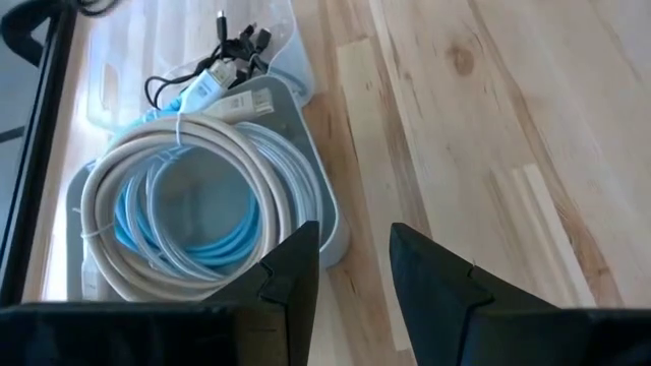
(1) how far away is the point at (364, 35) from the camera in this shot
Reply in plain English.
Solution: About 0.332 m.
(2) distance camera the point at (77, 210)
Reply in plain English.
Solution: Roughly 0.248 m from the viewpoint.
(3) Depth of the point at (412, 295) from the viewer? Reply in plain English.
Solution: Approximately 0.085 m.
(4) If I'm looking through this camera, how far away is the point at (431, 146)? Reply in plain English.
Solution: Estimated at 0.275 m.
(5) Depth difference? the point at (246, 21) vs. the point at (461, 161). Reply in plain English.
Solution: About 0.119 m further away.
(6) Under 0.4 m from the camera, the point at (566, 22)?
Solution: Yes.
